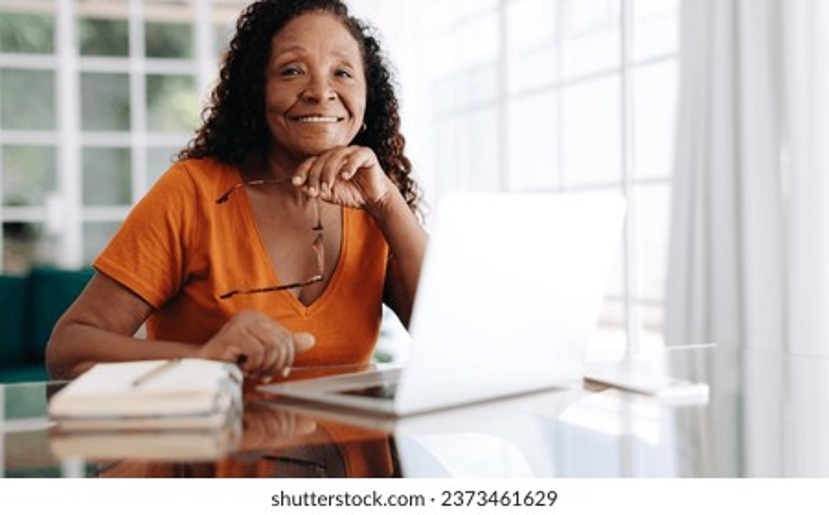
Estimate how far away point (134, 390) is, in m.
0.97
